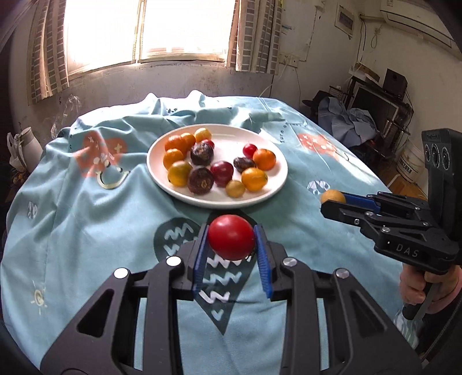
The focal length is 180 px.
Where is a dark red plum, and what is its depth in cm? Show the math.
Position in the image: (221, 172)
Edges: (218, 160), (227, 184)
Apparent size = sqrt((227 - 218)**2 + (184 - 160)**2) = 26 px
Actual size ~ 4.0 cm
Depth = focal length * actual size / apparent size = 180 * 4.0 / 26 = 27.7 cm
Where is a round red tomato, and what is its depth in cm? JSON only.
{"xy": [231, 236], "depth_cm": 10.1}
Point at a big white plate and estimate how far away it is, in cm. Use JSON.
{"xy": [271, 193], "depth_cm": 25.0}
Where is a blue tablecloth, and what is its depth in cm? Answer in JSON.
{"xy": [85, 225], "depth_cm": 18.8}
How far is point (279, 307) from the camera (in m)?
0.165
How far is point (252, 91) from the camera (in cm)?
114.0
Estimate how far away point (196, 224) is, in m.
0.222
